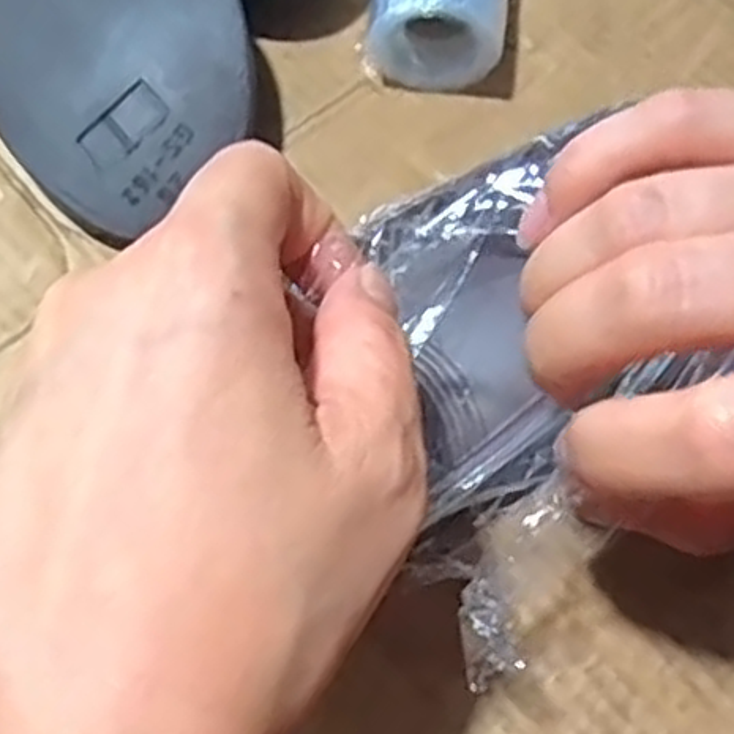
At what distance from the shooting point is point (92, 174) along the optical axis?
0.296 metres

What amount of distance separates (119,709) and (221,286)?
0.067 meters

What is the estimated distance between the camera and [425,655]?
0.875 ft

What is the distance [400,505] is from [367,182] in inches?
6.85

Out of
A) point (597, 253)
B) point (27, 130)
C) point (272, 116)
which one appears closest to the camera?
point (597, 253)

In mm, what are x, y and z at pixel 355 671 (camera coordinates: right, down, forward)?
(-3, 79, 262)

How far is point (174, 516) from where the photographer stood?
14.8 cm

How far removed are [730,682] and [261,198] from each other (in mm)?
182

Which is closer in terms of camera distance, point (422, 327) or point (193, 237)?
point (193, 237)

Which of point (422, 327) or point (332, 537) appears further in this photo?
point (422, 327)

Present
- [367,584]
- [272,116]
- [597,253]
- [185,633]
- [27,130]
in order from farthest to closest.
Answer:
1. [272,116]
2. [27,130]
3. [597,253]
4. [367,584]
5. [185,633]

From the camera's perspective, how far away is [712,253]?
7.20 inches

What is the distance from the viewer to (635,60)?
1.152 feet

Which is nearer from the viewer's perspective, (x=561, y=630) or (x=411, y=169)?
(x=561, y=630)

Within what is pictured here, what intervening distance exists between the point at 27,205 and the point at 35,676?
0.204 metres

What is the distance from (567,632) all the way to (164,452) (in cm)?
15.7

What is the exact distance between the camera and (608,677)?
0.883 ft

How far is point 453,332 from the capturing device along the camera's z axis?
27.5 cm

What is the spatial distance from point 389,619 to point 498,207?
11.2 cm

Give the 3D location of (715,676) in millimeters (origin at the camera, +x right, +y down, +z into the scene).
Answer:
(89, 80, 273)

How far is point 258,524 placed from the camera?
15.2cm

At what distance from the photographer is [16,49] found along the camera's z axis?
30.3 centimetres

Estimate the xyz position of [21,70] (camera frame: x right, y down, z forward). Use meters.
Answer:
(-0.107, -0.092, 0.302)
